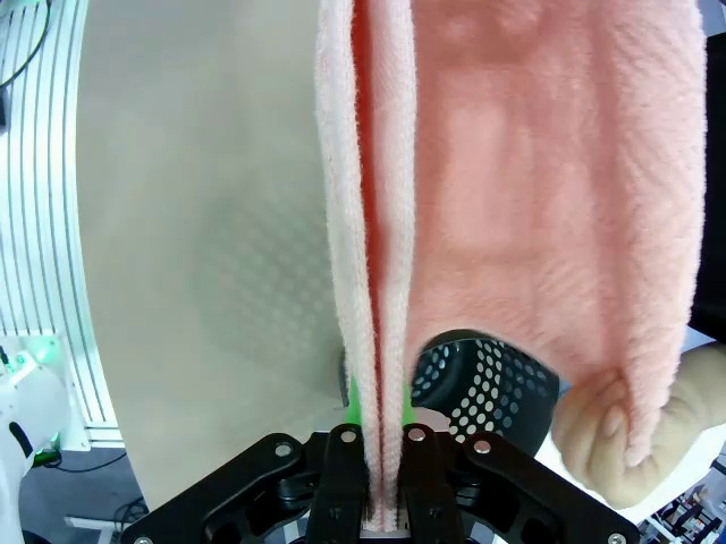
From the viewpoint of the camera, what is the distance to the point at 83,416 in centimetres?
60.6

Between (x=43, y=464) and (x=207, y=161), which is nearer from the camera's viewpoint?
(x=207, y=161)

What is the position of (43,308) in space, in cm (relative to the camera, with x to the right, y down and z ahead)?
(-55.3, 5.1, 55.1)

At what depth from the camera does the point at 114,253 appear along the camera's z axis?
0.447 m

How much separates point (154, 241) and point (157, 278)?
0.046 m

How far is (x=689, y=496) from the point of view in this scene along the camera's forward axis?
97.84 inches

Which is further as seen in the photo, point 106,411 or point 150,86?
point 106,411

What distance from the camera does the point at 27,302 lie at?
54.0cm

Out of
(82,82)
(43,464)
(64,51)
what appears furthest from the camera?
(43,464)

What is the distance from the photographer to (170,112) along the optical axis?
0.427m

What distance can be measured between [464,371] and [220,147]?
0.459 metres

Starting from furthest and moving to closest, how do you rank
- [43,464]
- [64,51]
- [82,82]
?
[43,464] → [64,51] → [82,82]

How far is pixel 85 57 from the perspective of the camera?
1.234ft

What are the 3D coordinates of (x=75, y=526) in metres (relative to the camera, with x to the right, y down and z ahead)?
(-1.475, 1.261, 1.427)

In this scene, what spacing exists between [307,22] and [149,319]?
0.428 m

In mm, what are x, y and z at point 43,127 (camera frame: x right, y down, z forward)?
(-526, -248, 489)

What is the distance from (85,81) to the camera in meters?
0.385

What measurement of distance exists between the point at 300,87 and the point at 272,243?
0.196 m

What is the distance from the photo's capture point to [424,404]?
61.1 cm

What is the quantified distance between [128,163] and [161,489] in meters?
0.487

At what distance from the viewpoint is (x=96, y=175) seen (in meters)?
0.419

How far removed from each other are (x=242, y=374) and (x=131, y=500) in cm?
158.0
